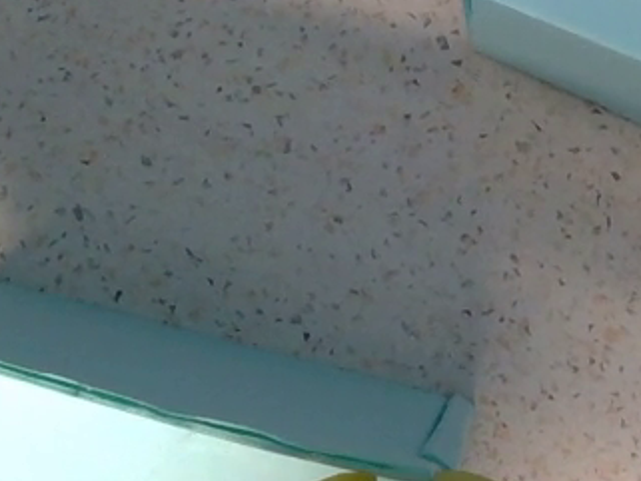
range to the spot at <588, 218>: 21.8 cm
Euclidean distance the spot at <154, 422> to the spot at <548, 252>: 13.8 cm
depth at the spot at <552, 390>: 21.4 cm
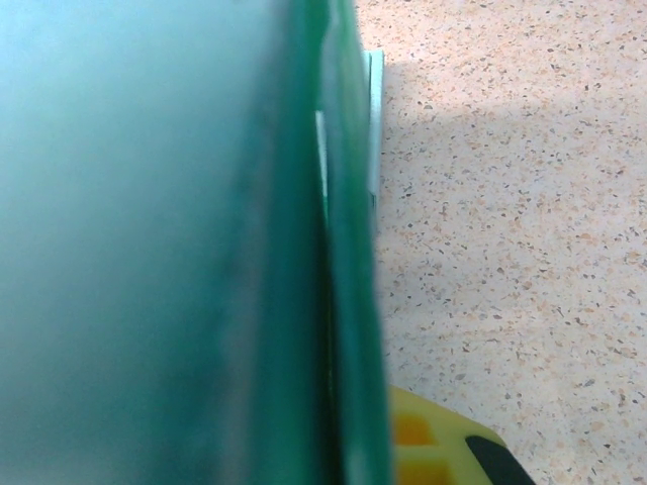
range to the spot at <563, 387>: 17.0 cm
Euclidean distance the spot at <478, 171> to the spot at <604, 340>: 10.6 cm
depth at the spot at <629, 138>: 21.8 cm
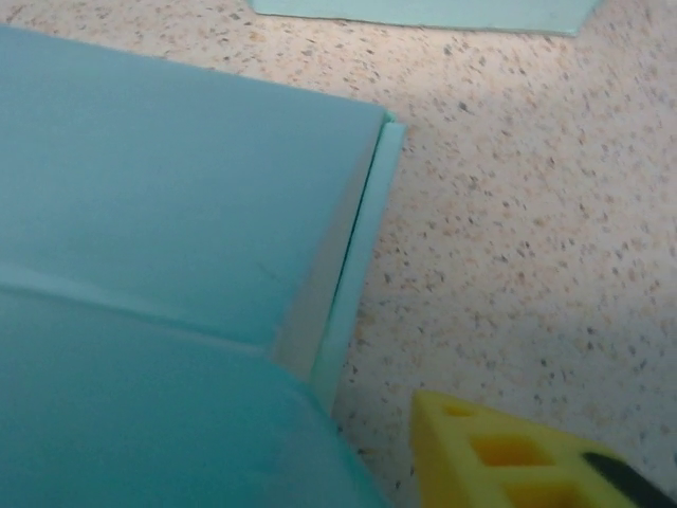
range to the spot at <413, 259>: 14.8 cm
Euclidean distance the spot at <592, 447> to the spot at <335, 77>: 16.1 cm
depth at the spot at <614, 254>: 15.1 cm
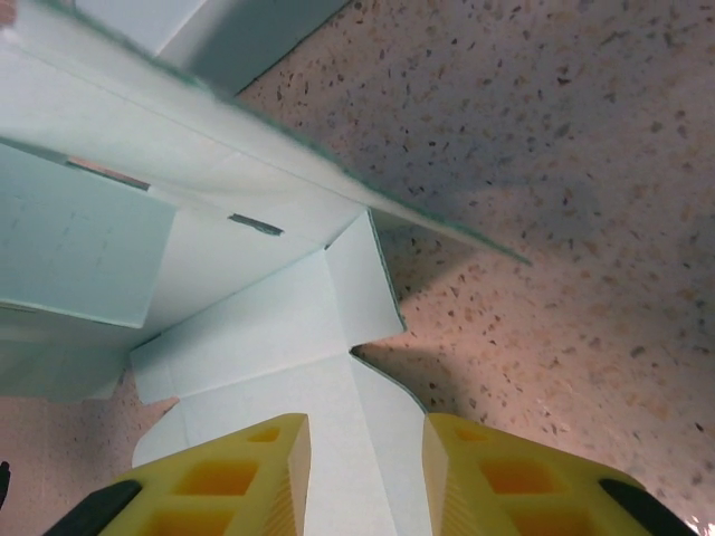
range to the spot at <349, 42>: 15.7 cm
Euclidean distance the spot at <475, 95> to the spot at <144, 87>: 9.0 cm
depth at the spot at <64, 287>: 9.5 cm
